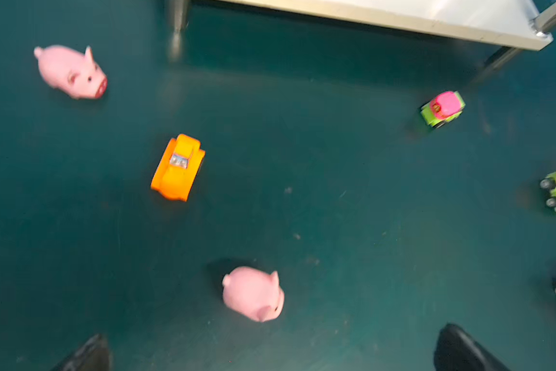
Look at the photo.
**Question:** Relative to the gripper, how far over to the left or right is the pink pig seen at (x=71, y=71)?
**Answer:** I'd say 14.7 cm to the left.

**Question:** Relative to the gripper, how far over to the left or right is the orange toy car seen at (x=173, y=179)?
**Answer:** I'd say 6.9 cm to the left.

**Question:** vertical offset of the pink pig seen at (x=71, y=71) from the tool axis in the tool frame?
**Answer:** Move 3.5 cm up.

